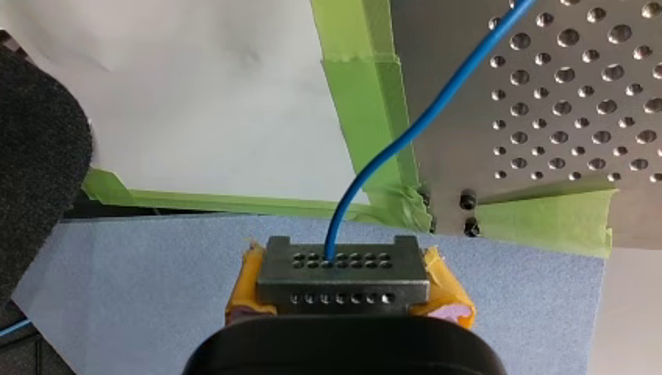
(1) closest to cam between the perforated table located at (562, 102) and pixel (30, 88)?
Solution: the perforated table located at (562, 102)
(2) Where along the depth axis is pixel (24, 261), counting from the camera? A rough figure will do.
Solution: 36 centimeters
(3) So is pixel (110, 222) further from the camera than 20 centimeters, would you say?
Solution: yes
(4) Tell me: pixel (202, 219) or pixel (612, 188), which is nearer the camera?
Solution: pixel (612, 188)
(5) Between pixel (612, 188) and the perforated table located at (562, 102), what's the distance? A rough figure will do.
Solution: 7 centimeters
